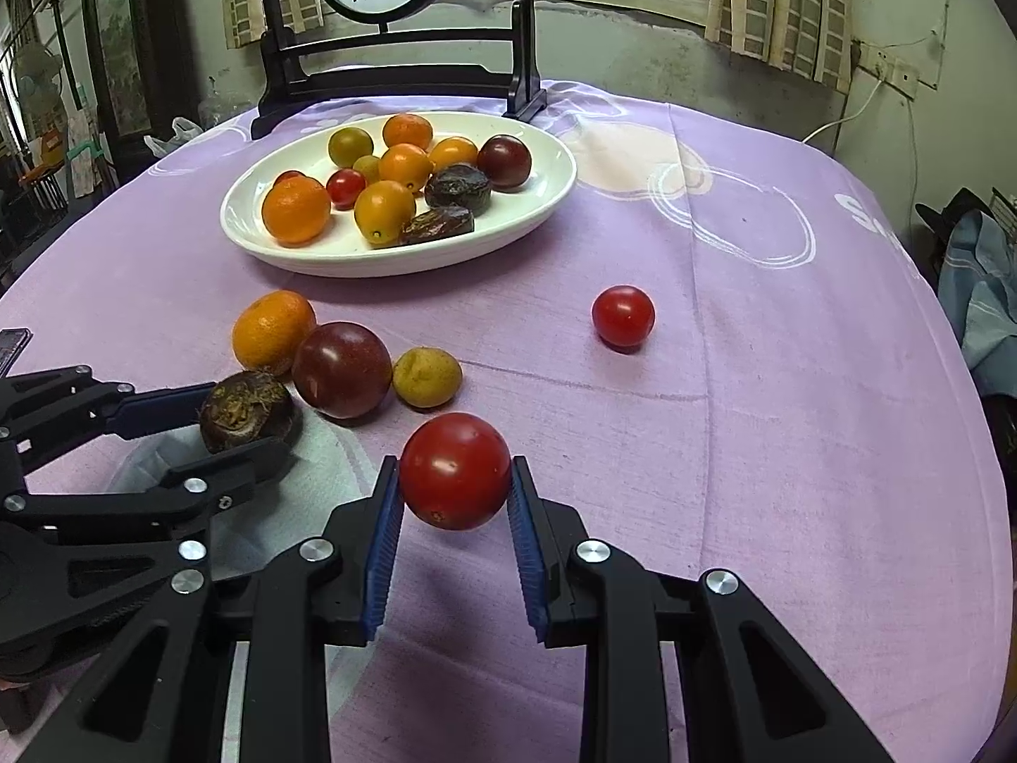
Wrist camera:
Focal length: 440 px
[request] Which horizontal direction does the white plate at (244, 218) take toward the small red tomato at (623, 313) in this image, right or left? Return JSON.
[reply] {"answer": "right"}
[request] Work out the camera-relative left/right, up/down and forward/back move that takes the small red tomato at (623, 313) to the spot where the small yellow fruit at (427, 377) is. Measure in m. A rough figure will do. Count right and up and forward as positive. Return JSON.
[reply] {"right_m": -0.09, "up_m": -0.03, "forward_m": -0.02}
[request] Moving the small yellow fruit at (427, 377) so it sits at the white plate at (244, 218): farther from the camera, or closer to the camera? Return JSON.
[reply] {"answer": "farther"}
